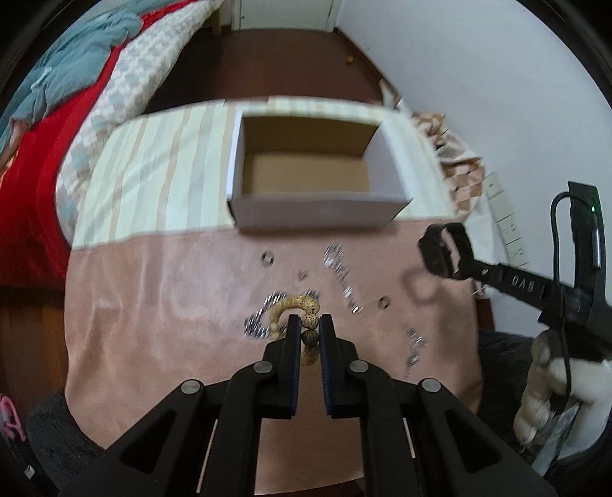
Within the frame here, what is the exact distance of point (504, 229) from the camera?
603mm

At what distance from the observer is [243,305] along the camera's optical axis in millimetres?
225

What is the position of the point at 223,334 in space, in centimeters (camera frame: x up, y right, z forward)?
(-7.3, -8.3, 21.4)

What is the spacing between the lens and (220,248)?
23.8cm

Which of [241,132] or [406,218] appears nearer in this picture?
[241,132]

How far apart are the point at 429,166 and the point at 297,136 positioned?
228mm

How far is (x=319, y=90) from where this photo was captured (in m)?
0.999

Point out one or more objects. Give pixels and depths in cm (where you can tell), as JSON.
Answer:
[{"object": "box", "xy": [318, 214], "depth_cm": 22.9}, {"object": "pink cloth", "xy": [161, 306], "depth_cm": 20.8}, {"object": "bead bracelet", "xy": [302, 306]}]

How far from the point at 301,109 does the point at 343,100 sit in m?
0.915

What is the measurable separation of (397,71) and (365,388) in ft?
4.863

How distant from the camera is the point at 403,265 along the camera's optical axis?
0.269m

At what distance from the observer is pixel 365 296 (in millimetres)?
250

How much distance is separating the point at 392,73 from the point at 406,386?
151.7 cm

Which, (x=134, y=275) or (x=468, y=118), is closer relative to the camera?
(x=134, y=275)

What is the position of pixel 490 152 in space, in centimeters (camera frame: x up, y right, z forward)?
(38.7, 65.9, 58.7)

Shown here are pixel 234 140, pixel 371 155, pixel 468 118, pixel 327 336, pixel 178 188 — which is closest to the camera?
pixel 327 336

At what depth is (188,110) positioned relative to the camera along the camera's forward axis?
290 mm

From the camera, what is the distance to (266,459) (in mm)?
178
